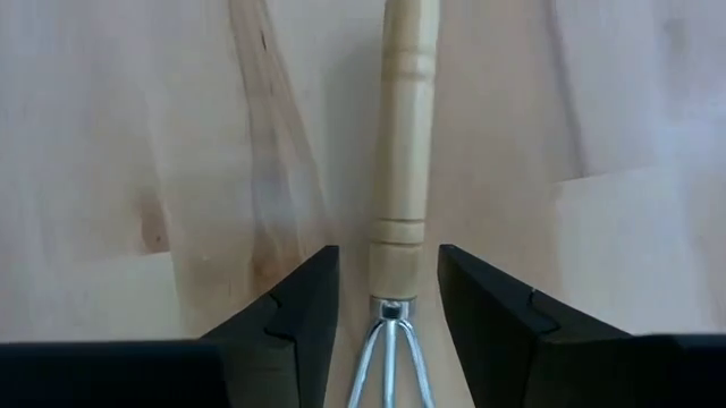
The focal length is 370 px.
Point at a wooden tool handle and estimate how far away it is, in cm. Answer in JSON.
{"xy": [397, 102], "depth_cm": 11.0}
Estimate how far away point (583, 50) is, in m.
0.127
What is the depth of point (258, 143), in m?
0.127
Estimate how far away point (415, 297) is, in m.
0.117
